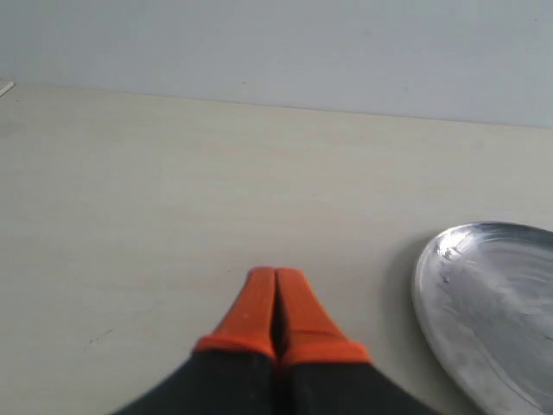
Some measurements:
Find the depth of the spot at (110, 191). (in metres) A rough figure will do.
about 0.43 m
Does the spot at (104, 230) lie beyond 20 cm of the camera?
yes
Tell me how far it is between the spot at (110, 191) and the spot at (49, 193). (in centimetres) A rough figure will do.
about 6 cm
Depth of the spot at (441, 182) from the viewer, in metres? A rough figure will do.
about 0.50 m
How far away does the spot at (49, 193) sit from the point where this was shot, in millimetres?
about 424 mm
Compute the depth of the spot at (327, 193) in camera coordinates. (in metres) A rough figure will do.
about 0.47 m
